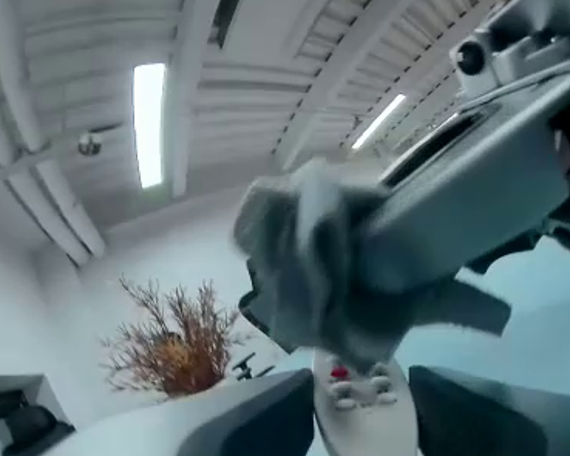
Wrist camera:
How far apart are the point at <408, 79> and the point at <283, 198> in real space, point to point? Answer: Around 5.10 meters.
The point at <193, 76> to the point at <434, 70>, how far? Answer: Approximately 3.94 meters.
Range to the point at <408, 79>? Answer: The depth is 3.66 meters.
Quick one: depth of the point at <251, 141>? Answer: Close to 3.84 meters.
Camera-to-point at <283, 198> range? Answer: Somewhere near 0.09 meters.
If I'm looking through this camera, how far away is the point at <149, 275>? Answer: Approximately 3.03 meters.
